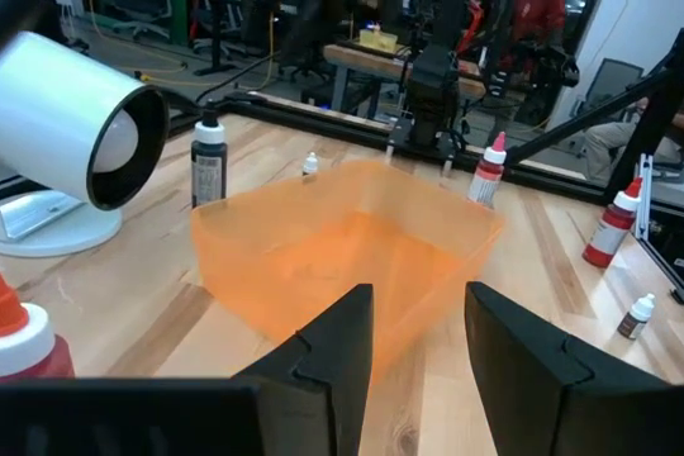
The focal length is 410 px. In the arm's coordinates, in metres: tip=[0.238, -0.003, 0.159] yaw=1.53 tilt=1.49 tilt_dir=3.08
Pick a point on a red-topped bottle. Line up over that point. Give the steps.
Red-topped bottle: at (23, 352)
Going straight down, the gripper lands: below the image
Error right in the image ~ -0.134 m
Error up in the image ~ 0.029 m
Image right, in the arm's axes = (cos(yaw), sin(yaw)) = (cos(1.53), sin(1.53)) = (0.041, 0.999)
Image up, in the arm's axes = (-sin(yaw), cos(yaw)) = (-0.999, 0.041)
Move = error right * image right + error up * image up = -0.134 * (0.041, 0.999) + 0.029 * (-0.999, 0.041) = (-0.034, -0.133) m
Goal = tip + move = (0.238, -0.003) + (-0.034, -0.133) = (0.204, -0.136) m
Length of the move = sqrt((-0.034)**2 + (-0.133)**2) = 0.137 m
Lined up before the move (within 0.02 m)? 0.137 >= 0.02, so no
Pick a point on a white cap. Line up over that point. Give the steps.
White cap: at (642, 308)
Going straight down, the gripper lands: below the image
Error right in the image ~ 0.274 m
Error up in the image ~ 0.239 m
Image right, in the arm's axes = (cos(yaw), sin(yaw)) = (cos(1.53), sin(1.53)) = (0.041, 0.999)
Image up, in the arm's axes = (-sin(yaw), cos(yaw)) = (-0.999, 0.041)
Move = error right * image right + error up * image up = 0.274 * (0.041, 0.999) + 0.239 * (-0.999, 0.041) = (-0.228, 0.284) m
Goal = tip + move = (0.238, -0.003) + (-0.228, 0.284) = (0.010, 0.281) m
Length of the move = sqrt((-0.228)**2 + 0.284**2) = 0.364 m
Lined up before the move (within 0.02 m)? 0.364 >= 0.02, so no
